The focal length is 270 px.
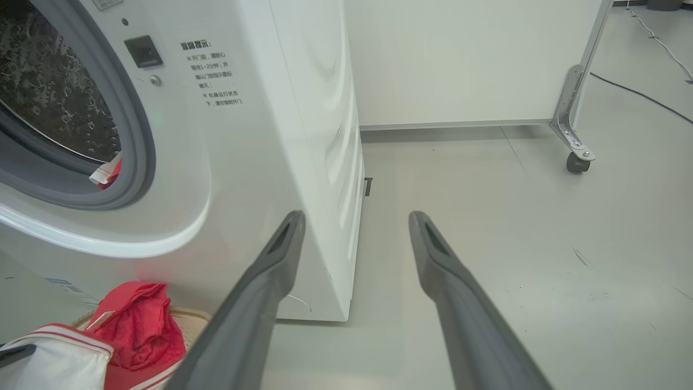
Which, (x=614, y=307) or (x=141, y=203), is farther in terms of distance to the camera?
(x=614, y=307)

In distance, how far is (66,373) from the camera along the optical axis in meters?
0.236

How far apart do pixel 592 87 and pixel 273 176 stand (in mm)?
1375

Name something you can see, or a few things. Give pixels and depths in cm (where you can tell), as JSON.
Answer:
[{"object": "caster", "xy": [573, 161], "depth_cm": 66.6}, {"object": "dark cable", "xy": [639, 93]}]

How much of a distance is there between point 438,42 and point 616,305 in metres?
0.652

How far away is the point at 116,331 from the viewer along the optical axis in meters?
0.335

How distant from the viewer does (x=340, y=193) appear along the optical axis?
40.7 centimetres

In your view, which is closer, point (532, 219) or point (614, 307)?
point (614, 307)

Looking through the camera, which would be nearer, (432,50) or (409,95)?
(432,50)

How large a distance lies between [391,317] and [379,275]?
8.5 cm

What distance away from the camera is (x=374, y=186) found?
737mm

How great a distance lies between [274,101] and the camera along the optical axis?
0.638 feet

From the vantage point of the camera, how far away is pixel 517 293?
468mm

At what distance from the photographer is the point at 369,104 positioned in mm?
798

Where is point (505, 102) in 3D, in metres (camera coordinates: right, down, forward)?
(0.450, -0.255, 0.741)

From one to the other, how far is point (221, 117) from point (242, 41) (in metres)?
0.060

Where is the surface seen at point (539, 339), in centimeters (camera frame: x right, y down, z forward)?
(30.5, 23.2, 40.8)

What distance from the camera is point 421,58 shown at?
690 mm
